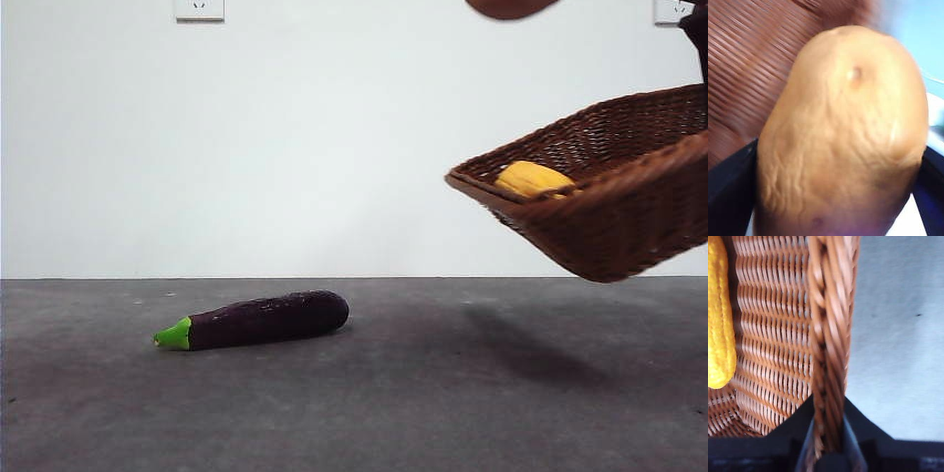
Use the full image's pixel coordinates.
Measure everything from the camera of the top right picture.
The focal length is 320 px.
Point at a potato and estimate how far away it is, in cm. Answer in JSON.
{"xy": [843, 139], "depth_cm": 9.4}
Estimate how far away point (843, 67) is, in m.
0.098
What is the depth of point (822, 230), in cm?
9.9
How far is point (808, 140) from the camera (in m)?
0.096
